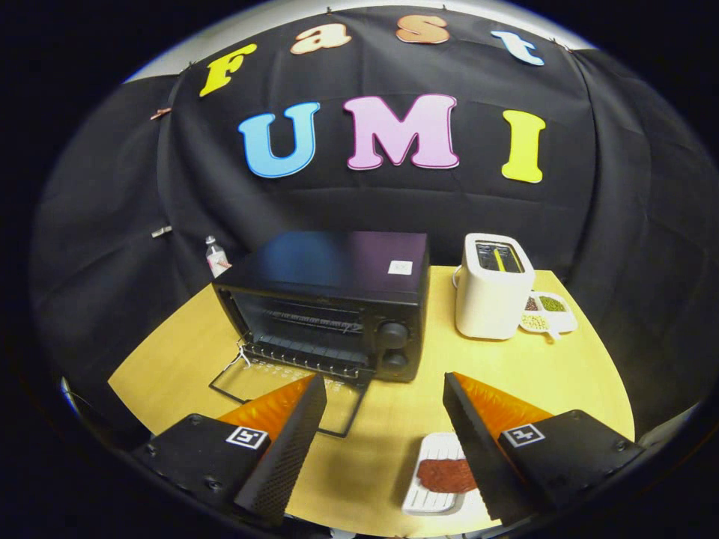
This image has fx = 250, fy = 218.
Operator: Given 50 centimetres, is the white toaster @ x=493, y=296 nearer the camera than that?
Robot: Yes
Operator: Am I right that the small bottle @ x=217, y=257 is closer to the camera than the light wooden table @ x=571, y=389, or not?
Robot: No
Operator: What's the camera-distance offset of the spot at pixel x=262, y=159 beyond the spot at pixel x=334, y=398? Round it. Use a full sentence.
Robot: The depth of the spot at pixel x=262, y=159 minus the depth of the spot at pixel x=334, y=398 comes out to 41 centimetres.
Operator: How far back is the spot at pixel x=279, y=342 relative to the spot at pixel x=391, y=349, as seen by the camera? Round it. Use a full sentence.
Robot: Relative to the camera, the spot at pixel x=279, y=342 is deeper than the spot at pixel x=391, y=349 by 12 centimetres.
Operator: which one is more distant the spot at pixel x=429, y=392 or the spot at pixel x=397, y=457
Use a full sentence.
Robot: Seen from the camera, of the spot at pixel x=429, y=392 and the spot at pixel x=397, y=457 the further one is the spot at pixel x=429, y=392.
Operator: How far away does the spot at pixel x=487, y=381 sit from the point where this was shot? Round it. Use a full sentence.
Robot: The distance between the lens and the spot at pixel x=487, y=381 is 32 centimetres.
